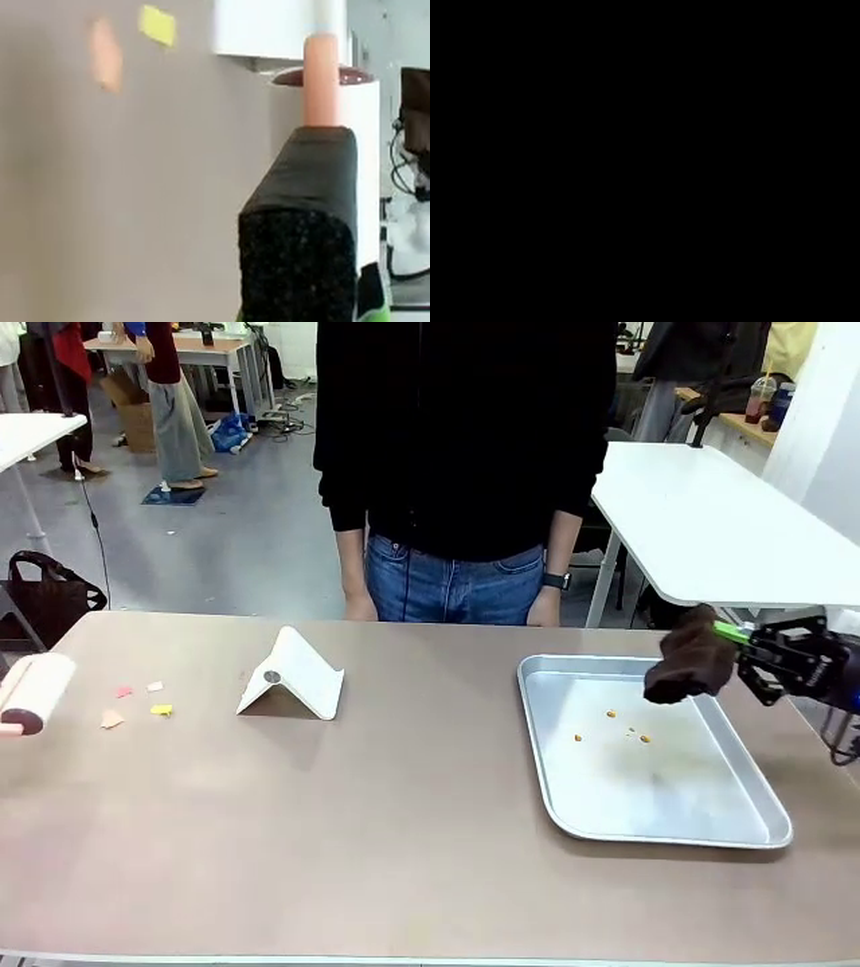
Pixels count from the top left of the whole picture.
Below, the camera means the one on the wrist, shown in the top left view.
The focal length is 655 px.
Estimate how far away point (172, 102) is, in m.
0.400
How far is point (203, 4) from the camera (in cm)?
45.7
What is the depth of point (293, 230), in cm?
9.8
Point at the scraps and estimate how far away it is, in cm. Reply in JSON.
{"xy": [107, 51], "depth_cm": 31.6}
